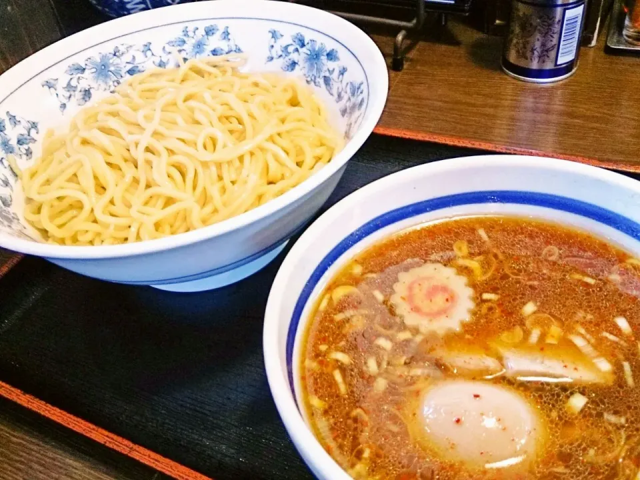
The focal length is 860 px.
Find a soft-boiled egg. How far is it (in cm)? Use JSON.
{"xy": [479, 424], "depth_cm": 35.3}
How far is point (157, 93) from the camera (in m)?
0.50
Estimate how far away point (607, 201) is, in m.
0.39
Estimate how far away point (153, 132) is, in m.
0.47
